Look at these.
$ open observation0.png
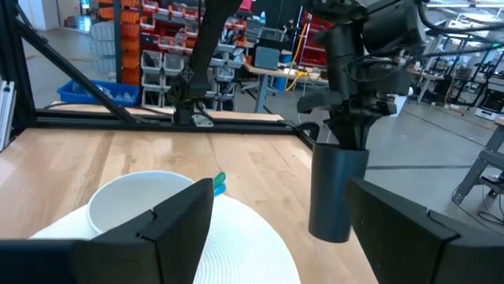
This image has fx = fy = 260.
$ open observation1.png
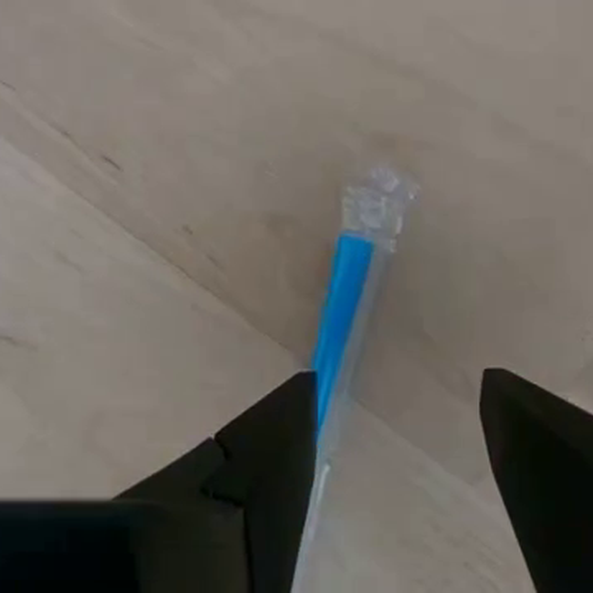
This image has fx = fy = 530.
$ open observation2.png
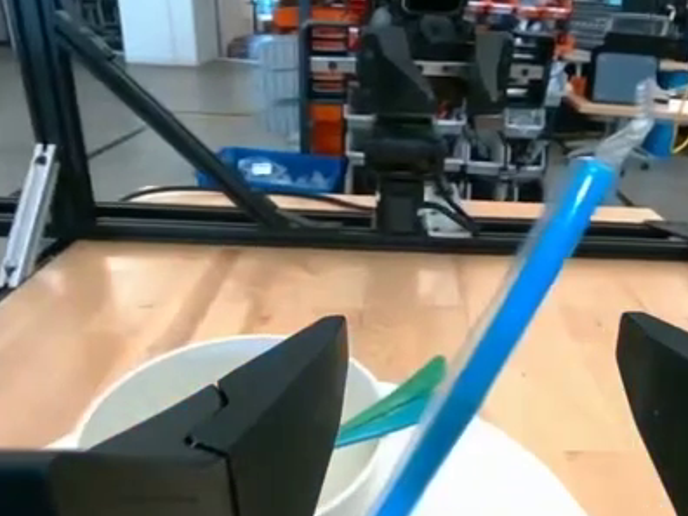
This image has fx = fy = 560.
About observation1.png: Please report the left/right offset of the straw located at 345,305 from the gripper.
left: 11 millimeters
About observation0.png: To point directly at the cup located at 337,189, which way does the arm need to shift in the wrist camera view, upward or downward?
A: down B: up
A
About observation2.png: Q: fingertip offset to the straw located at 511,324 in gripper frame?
right: 5 millimeters, up: 7 millimeters, back: 8 millimeters
